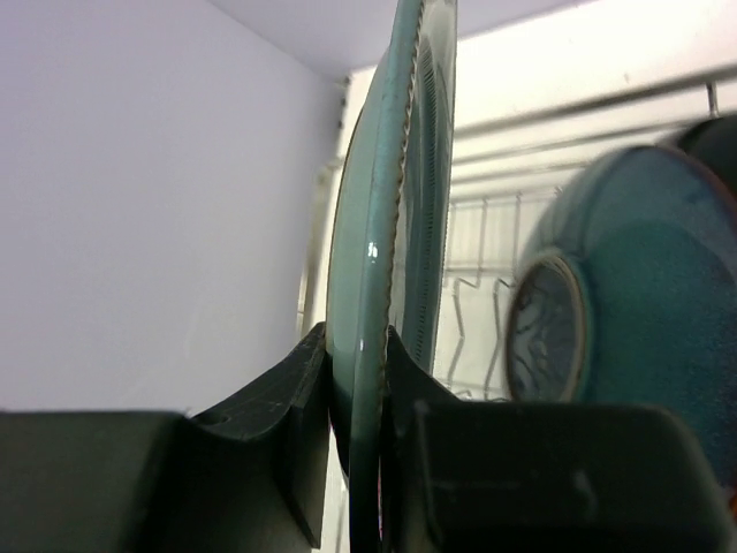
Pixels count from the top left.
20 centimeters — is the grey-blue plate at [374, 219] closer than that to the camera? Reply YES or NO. YES
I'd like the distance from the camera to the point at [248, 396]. About 8.5 centimeters
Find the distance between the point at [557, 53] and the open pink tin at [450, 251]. Not in view
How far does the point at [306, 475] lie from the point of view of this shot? About 8.2 centimeters
